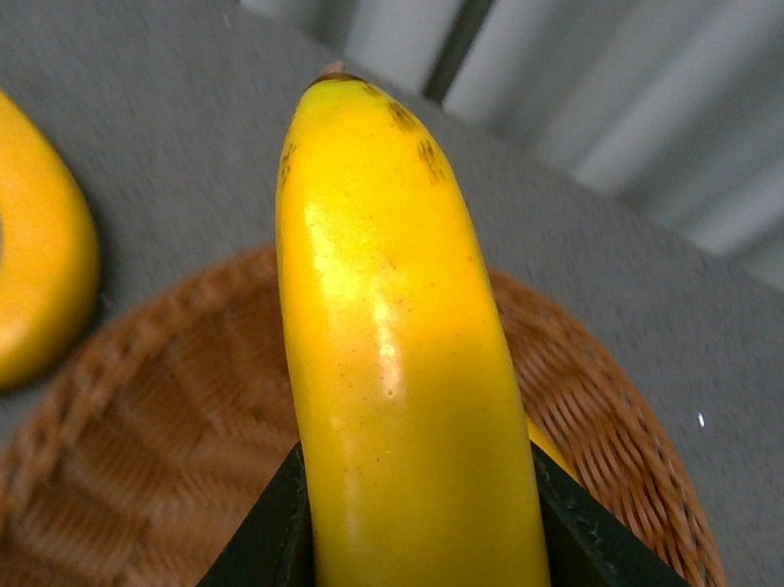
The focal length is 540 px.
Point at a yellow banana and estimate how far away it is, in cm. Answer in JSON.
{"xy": [399, 392], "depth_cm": 7.4}
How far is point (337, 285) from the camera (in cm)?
7.9
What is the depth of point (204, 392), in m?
0.23
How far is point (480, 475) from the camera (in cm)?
7.3
